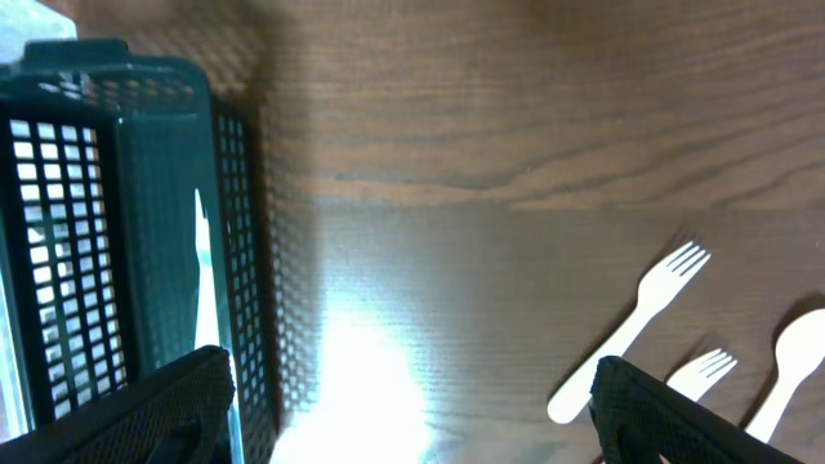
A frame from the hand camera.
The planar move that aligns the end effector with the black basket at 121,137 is 21.0 centimetres to the left and 0.8 centimetres up.
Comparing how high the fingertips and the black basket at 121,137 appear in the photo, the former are lower.
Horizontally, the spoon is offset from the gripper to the right.
